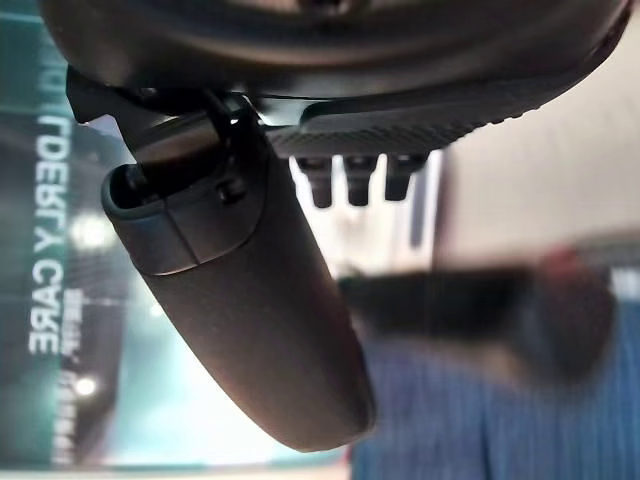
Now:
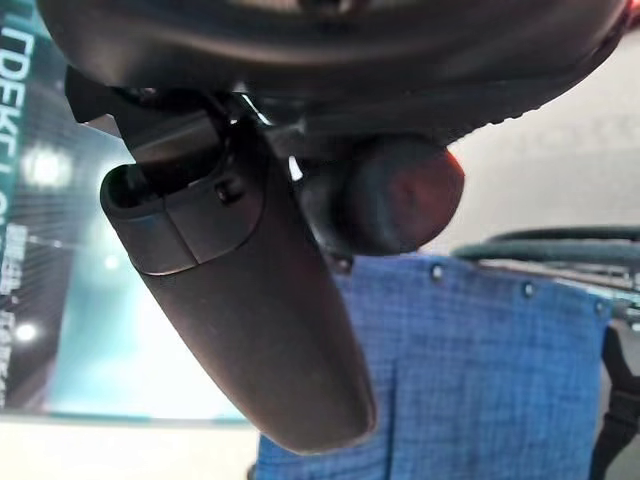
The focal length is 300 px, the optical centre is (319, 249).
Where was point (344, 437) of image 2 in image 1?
on the gripper
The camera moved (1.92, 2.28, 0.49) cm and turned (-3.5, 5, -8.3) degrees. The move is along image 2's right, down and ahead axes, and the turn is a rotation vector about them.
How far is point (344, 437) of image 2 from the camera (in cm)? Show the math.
Match in image 1: it moves with the camera, so can't triangulate
Estimated depth ≈ 7.7 cm
